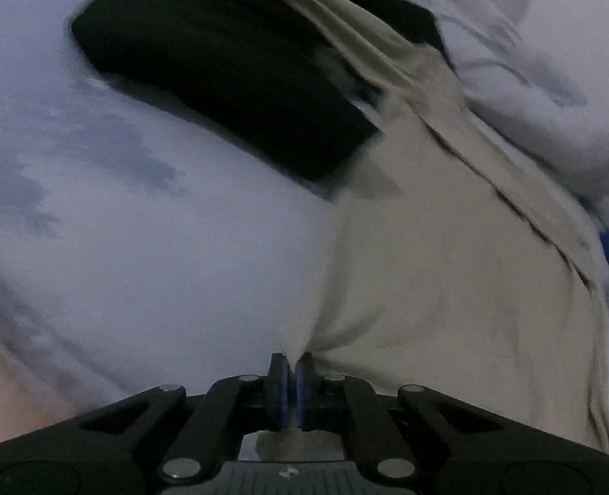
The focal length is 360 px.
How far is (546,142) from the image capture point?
62.5 centimetres

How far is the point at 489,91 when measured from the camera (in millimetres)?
589

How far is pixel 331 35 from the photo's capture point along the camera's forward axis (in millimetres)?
317

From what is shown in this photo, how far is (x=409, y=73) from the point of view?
1.164 feet

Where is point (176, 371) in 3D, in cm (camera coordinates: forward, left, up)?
(13.3, 5.2, -5.0)

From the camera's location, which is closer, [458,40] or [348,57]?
[348,57]

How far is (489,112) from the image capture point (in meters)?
0.613

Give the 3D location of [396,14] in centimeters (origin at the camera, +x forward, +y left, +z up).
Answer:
(41.9, -13.1, 33.3)

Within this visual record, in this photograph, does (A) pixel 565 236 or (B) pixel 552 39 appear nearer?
(A) pixel 565 236

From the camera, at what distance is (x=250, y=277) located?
0.172 m

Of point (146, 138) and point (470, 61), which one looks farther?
point (470, 61)

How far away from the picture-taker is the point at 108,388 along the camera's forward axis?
0.119 meters

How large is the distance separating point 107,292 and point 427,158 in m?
0.283

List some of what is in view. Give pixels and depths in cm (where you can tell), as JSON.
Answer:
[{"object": "bed", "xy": [86, 188], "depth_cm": 15.3}, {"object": "black garment", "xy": [221, 58]}]

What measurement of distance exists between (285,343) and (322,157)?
0.118 meters

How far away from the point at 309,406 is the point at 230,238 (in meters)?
0.107

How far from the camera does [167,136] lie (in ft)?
0.631

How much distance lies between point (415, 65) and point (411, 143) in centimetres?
13.4
